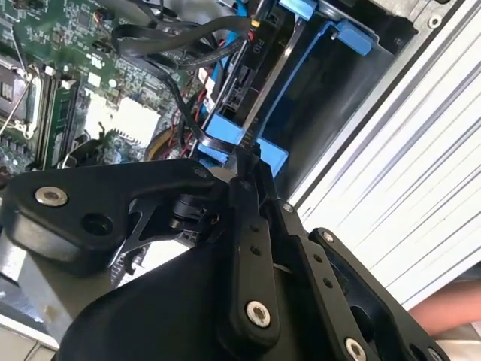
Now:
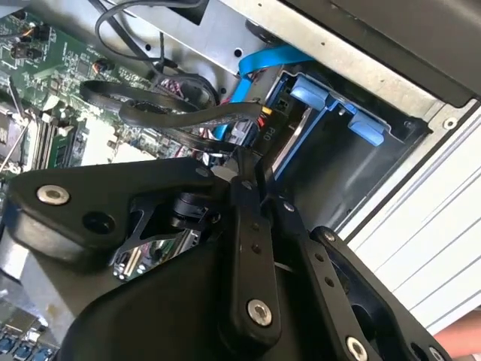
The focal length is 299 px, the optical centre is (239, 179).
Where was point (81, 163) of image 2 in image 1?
[84, 119]
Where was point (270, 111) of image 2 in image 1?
[258, 24]
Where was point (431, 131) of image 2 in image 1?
[417, 32]
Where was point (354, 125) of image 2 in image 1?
[341, 34]
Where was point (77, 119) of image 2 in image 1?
[80, 73]
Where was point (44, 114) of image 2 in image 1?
[47, 67]
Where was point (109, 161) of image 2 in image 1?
[111, 117]
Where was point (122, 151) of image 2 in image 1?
[124, 106]
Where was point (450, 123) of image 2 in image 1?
[435, 21]
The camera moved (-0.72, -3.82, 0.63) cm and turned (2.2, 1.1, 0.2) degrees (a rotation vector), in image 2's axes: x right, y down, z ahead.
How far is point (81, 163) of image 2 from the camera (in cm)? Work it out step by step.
Same point in image 1: (84, 119)
Lens distortion: small
With the camera's turn undone = (84, 119) rotated by (-2.2, -1.1, -0.2) degrees = (78, 131)
Parallax in y = 131 - 163 = -32 px
Pixels from centre = 131 - 179 = -48 px
Depth = (focal length * move down - pixels from centre * move ahead) / parallax = (299 * (-3.82) - (-48) * 0.63) / (-32) = (-1142.18 - (-30.24)) / (-32) = -1111.94 / (-32) = 34.7 cm
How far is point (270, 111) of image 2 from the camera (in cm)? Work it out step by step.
Same point in image 1: (258, 24)
Lens distortion: small
With the camera's turn undone = (258, 24) rotated by (-2.2, -1.1, -0.2) degrees = (251, 38)
Parallax in y = 38 - 111 = -73 px
Pixels from centre = 38 - 179 = -141 px
Depth = (focal length * move down - pixels from centre * move ahead) / parallax = (299 * (-3.82) - (-141) * 0.63) / (-73) = (-1142.18 - (-88.83)) / (-73) = -1053.35 / (-73) = 14.4 cm
